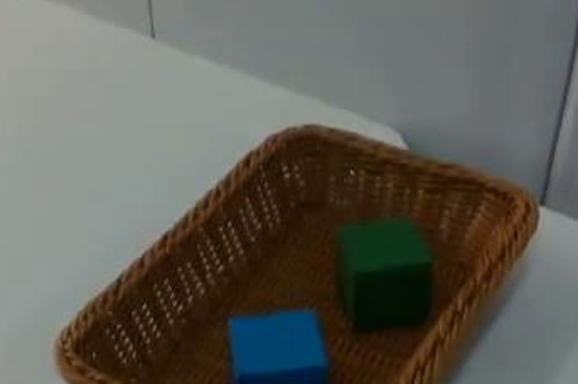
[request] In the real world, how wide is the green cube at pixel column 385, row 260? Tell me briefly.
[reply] About 2.3 inches, judging by the image.
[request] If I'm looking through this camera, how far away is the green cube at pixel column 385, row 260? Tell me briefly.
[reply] Roughly 24.6 inches from the viewpoint.
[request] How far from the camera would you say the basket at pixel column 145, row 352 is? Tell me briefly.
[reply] Roughly 24.8 inches.
